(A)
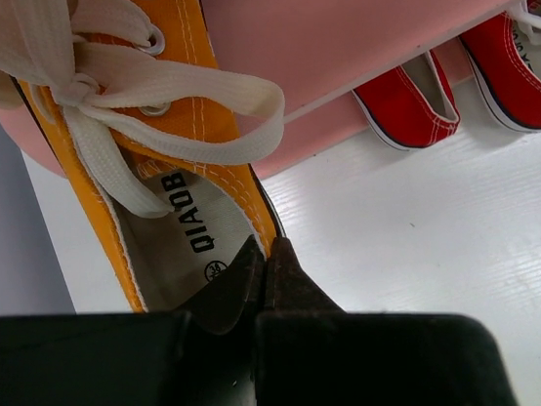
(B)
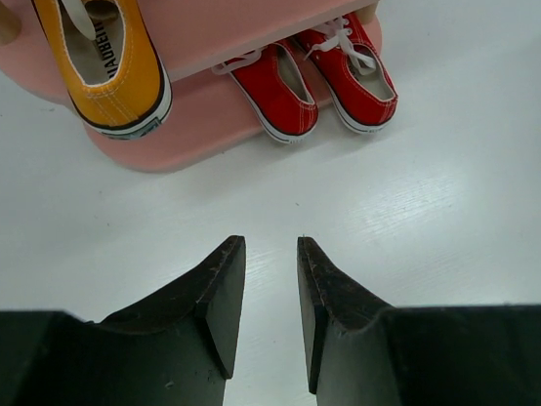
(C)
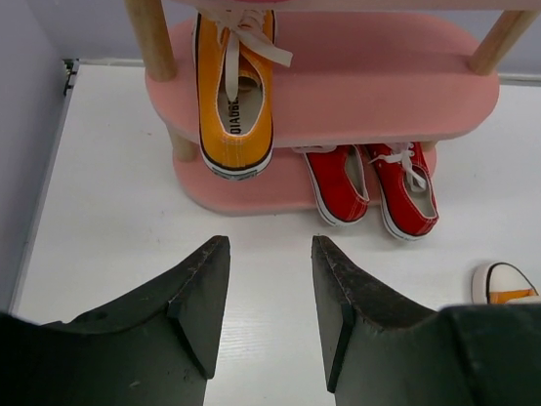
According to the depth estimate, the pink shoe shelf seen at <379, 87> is 41.1 cm from the camera.
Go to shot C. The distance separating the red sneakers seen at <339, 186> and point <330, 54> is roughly 16.1 cm.
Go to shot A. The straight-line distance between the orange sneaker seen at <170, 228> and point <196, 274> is 1.9 cm.
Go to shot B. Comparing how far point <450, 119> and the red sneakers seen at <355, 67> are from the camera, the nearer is the red sneakers seen at <355, 67>.
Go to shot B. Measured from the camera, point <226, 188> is 47.5 cm away.
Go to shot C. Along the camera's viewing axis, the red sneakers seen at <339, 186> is 48.9 cm out.
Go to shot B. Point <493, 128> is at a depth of 48.4 cm.
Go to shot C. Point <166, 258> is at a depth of 51.7 cm.
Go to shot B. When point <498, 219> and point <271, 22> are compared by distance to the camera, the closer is point <271, 22>.
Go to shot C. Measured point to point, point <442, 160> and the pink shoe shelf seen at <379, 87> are 25.8 cm apart.
